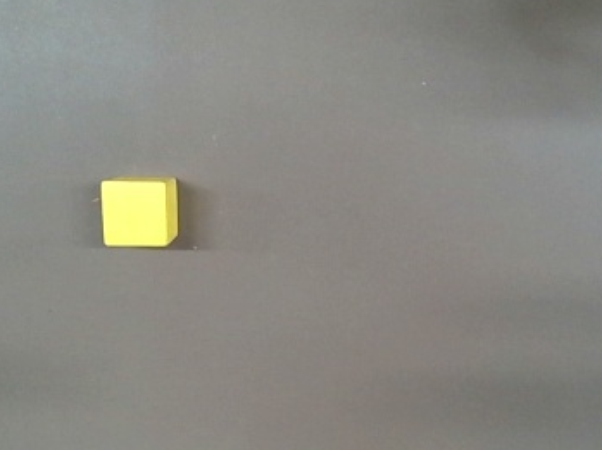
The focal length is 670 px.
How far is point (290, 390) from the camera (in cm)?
59.6
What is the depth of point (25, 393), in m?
0.597
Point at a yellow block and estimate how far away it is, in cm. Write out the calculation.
Location: (137, 206)
Opposite edges: (102, 212), (176, 212)
Span in the image = 176 - 102 = 74 px
True span ~ 5.6 cm
Depth = focal length * true span / span in the image = 670 * 5.6 / 74 = 50.7 cm
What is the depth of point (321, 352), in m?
0.587
